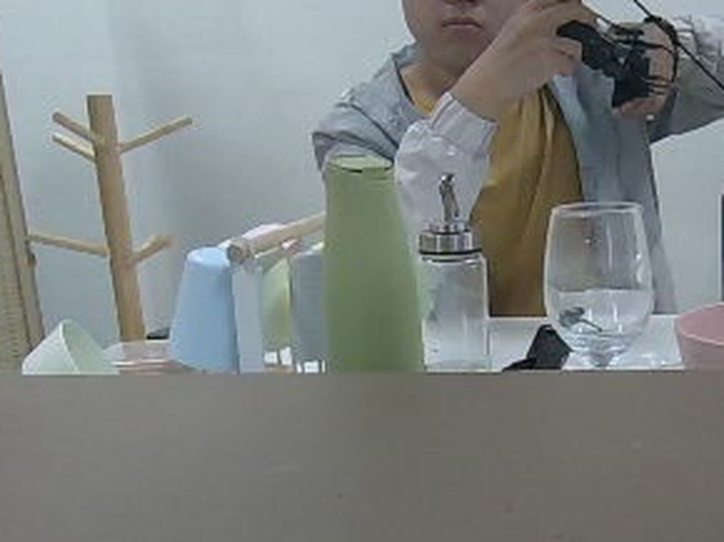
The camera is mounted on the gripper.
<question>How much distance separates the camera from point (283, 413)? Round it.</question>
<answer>67 centimeters</answer>
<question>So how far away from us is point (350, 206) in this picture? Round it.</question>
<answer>80 centimeters</answer>
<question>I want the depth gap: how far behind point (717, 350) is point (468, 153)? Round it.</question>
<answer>46 centimeters</answer>
